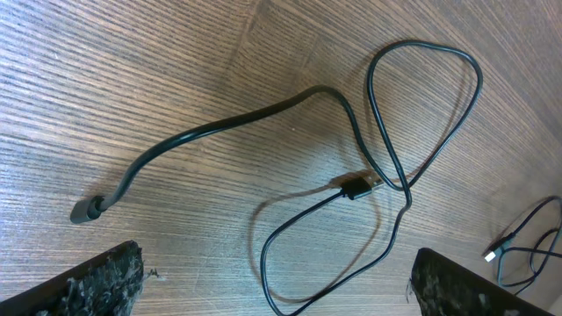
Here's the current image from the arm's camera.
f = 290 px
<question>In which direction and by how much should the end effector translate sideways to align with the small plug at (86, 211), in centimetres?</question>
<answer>From here, 9.4 centimetres to the left.</answer>
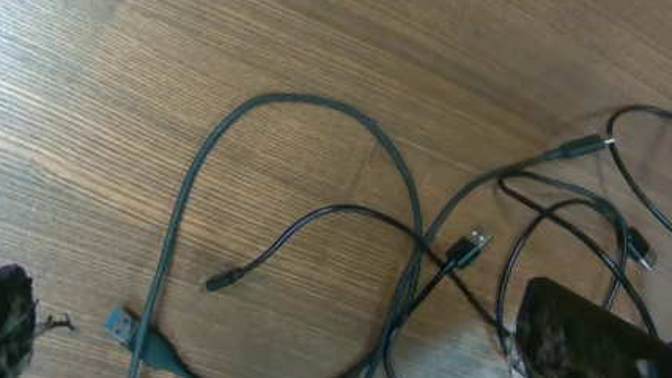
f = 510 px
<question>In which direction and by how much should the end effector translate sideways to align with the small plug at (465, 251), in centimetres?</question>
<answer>From here, 11.3 centimetres to the right.</answer>
